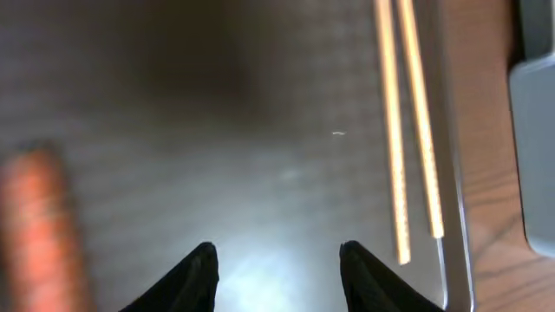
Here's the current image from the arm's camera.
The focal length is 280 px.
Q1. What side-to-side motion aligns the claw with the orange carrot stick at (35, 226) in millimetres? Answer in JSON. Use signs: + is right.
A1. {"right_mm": -136}

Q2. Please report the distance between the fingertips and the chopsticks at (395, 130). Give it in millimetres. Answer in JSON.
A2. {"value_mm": 145}

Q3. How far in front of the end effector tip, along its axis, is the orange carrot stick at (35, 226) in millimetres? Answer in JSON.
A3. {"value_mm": 52}

